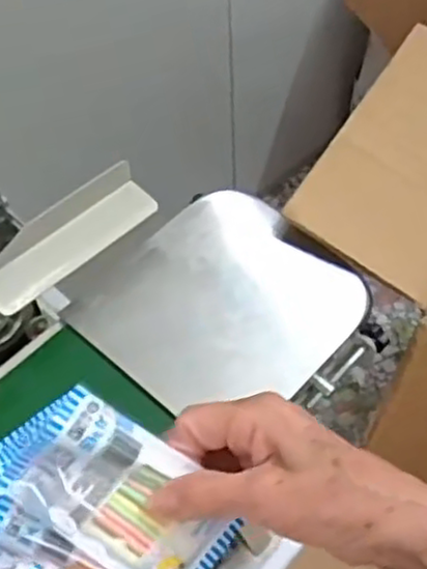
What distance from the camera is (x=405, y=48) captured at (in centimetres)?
58.7

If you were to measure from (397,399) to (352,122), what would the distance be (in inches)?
8.38

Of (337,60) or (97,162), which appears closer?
(97,162)

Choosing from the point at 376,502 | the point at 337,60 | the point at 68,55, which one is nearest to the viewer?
the point at 376,502

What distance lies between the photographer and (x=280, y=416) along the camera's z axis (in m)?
0.320

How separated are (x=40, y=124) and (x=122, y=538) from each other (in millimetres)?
556

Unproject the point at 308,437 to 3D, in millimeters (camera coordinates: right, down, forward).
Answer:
(42, 68, 312)

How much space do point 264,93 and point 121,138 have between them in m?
0.280

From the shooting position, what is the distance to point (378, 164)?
0.539 m

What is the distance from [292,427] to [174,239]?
0.239 m

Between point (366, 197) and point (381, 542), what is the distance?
0.968ft

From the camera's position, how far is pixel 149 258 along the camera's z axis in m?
0.517

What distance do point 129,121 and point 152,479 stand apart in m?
0.538

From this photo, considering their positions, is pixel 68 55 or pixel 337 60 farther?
pixel 337 60

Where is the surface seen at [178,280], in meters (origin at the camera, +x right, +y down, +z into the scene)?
(-0.022, -0.002, 0.503)

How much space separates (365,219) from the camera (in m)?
0.518

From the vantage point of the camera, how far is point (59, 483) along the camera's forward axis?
338mm

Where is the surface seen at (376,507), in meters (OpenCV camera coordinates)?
(0.069, 0.094, 0.293)

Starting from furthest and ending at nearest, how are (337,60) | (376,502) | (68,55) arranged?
1. (337,60)
2. (68,55)
3. (376,502)

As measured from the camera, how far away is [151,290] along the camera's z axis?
499 millimetres

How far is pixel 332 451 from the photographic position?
1.001ft

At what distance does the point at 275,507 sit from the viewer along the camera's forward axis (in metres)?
0.302
